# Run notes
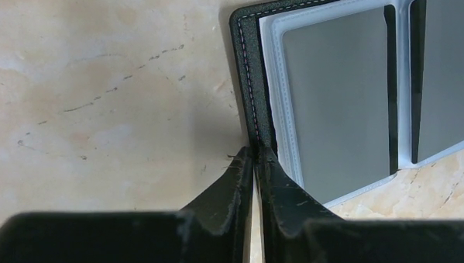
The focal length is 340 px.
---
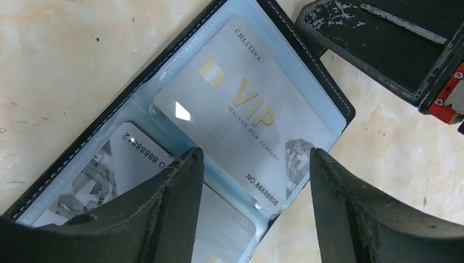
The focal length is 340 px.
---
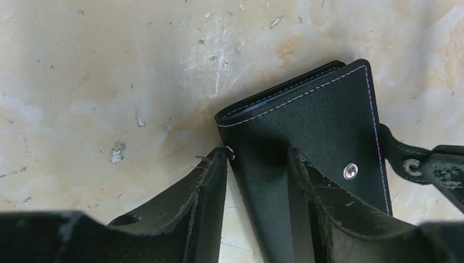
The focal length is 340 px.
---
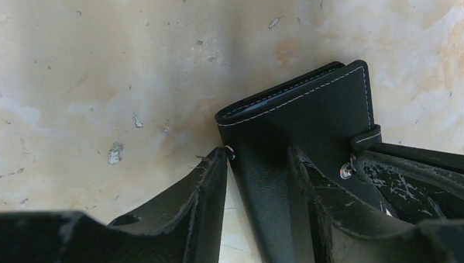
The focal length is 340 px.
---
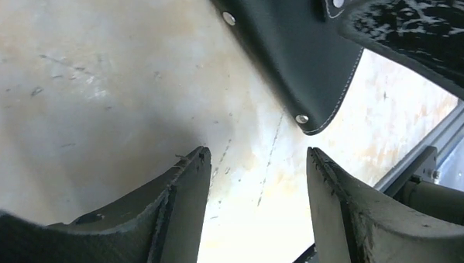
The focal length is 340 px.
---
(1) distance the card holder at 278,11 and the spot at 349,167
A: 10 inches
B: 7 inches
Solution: B
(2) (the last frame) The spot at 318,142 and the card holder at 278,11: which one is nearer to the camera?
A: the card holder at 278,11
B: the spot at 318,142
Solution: A
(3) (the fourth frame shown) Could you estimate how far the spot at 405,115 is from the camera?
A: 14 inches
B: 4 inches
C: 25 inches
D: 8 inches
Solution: D
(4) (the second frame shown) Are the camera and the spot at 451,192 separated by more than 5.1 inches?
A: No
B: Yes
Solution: B
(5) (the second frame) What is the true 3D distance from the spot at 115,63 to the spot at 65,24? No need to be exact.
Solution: 1 inch
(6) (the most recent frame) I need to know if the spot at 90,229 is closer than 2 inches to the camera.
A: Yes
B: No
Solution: B
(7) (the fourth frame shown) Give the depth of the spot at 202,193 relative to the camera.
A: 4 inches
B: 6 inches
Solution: A
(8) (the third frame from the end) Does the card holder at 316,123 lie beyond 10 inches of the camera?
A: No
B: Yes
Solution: A
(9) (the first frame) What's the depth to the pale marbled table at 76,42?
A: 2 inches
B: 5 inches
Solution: B
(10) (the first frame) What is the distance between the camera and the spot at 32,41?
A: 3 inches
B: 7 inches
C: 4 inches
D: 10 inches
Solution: C
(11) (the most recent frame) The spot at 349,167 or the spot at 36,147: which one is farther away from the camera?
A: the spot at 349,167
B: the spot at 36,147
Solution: A
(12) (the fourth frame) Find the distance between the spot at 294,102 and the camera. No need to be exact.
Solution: 6 inches
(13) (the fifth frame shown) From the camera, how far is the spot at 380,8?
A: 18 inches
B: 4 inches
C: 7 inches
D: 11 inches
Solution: B
